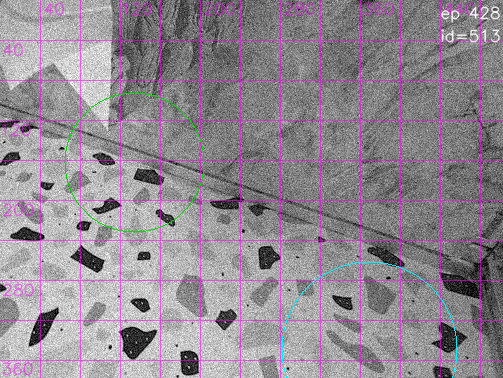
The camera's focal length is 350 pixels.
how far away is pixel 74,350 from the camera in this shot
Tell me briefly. Measured from the camera, pixel 74,350 is 14.2 in away.
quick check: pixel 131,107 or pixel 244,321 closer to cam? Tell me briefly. Between pixel 131,107 and pixel 244,321, the one more in the foreground is pixel 131,107.
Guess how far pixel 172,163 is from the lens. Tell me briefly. In camera coordinates, pixel 172,163 has a depth of 23.0 in.
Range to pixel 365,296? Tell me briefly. The range from the camera to pixel 365,296 is 19.9 in.
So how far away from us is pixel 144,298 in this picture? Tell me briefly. From the viewpoint of this photo, pixel 144,298 is 16.6 in away.
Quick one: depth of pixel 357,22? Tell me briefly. The distance from the camera to pixel 357,22 is 16.1 in.
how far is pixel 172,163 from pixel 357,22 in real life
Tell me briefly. Pixel 357,22 and pixel 172,163 sit about 12.8 in from each other.
